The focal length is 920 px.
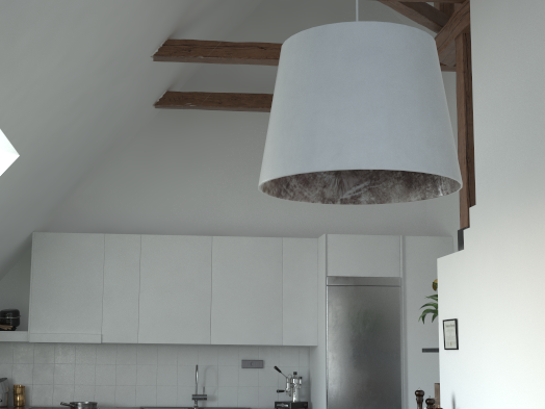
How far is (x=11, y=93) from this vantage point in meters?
4.75

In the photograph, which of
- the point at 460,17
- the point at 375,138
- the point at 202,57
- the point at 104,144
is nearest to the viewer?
the point at 375,138

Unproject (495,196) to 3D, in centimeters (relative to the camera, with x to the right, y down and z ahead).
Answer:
(118, -4, 493)

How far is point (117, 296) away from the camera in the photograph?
7600mm

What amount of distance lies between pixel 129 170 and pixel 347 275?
221 cm

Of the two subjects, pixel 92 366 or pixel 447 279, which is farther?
pixel 92 366

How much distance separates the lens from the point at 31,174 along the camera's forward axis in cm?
625

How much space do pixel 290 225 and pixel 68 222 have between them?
199cm

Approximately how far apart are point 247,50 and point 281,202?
2.01m

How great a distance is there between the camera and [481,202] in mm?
5154

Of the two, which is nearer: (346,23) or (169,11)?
(346,23)

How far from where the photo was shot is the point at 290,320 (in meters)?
7.74

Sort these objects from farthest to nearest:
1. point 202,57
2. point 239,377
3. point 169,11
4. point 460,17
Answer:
point 239,377 → point 202,57 → point 169,11 → point 460,17

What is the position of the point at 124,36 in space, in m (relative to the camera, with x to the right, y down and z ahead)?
(-0.92, -1.04, 5.71)

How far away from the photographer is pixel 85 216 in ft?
26.7

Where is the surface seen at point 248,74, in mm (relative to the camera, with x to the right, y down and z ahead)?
(-228, -1200, 8515)

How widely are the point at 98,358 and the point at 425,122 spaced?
5.59 metres

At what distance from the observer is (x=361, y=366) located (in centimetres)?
742

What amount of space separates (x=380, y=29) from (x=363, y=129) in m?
0.36

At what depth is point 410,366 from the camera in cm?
751

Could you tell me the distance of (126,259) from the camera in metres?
7.66

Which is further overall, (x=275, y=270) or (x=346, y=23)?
(x=275, y=270)

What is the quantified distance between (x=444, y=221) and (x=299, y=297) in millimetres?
1414
